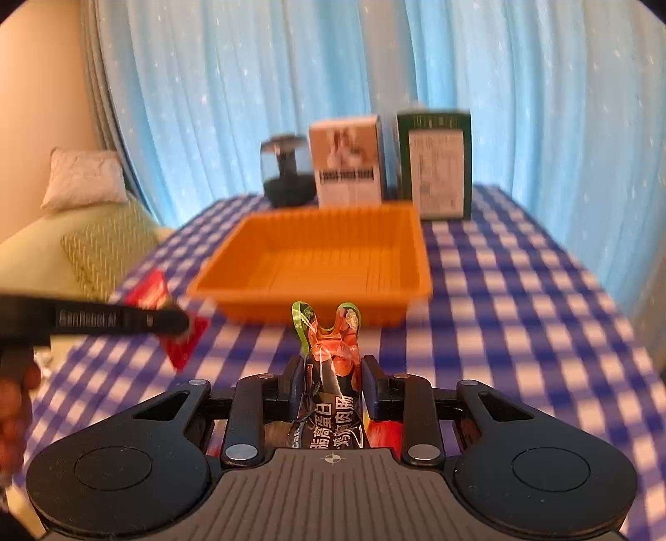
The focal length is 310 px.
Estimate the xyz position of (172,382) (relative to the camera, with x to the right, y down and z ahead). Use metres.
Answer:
(-0.182, 0.107, 0.309)

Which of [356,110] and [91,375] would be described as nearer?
[91,375]

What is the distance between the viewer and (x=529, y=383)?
0.246 metres

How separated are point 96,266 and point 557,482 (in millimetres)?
1387

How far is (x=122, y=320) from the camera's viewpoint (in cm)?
13.0

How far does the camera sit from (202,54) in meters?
0.799

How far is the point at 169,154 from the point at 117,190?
31.1cm

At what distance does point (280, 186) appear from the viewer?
667mm

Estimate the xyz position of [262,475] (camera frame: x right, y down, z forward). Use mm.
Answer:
(-13, 35, 50)

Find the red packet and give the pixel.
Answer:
[182, 345]

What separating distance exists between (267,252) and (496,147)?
0.629m

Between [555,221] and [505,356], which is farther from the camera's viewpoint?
[555,221]

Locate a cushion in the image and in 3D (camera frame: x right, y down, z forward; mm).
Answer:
(83,178), at (-1129, -497, 1013)

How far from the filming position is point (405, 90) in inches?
25.10

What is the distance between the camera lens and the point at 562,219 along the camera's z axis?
2.290 ft

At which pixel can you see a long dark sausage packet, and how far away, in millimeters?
[333, 362], 131 millimeters

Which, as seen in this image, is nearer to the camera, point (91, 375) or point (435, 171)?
point (91, 375)

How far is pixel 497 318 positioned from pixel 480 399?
0.290 metres

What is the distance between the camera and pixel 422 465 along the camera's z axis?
53 mm

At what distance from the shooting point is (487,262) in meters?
0.415
